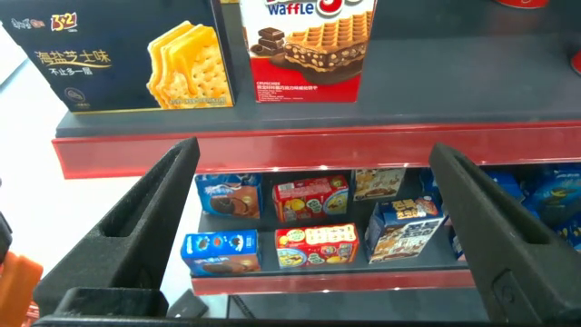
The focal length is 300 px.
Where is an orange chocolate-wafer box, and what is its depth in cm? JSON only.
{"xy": [305, 34], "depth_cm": 23.1}
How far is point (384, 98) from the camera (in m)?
0.28
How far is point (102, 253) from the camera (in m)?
0.07
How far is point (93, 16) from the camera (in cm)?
21.4
